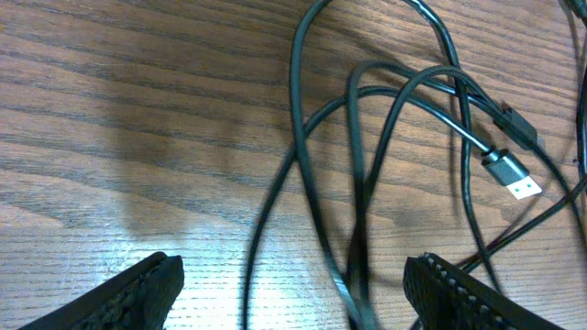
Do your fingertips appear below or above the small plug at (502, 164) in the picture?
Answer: Below
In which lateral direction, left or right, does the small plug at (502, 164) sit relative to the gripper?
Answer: Right
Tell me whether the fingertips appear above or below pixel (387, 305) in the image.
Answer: Above
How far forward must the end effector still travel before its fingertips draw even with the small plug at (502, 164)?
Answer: 8.8 cm
